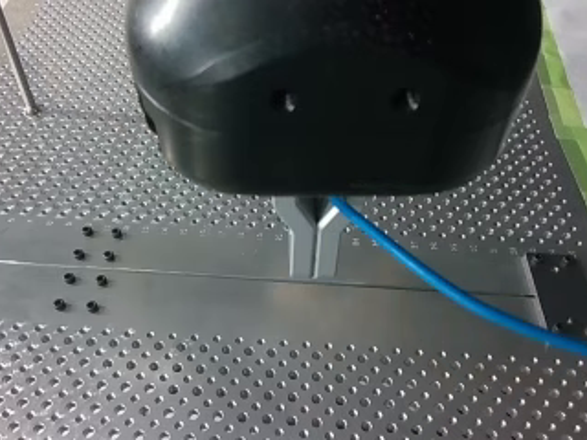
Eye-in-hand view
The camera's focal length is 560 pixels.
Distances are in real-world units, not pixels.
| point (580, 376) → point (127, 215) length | 18 inches |
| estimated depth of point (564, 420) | 18 inches |
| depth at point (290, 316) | 20 inches |
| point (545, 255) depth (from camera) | 23 inches |
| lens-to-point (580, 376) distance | 19 inches |
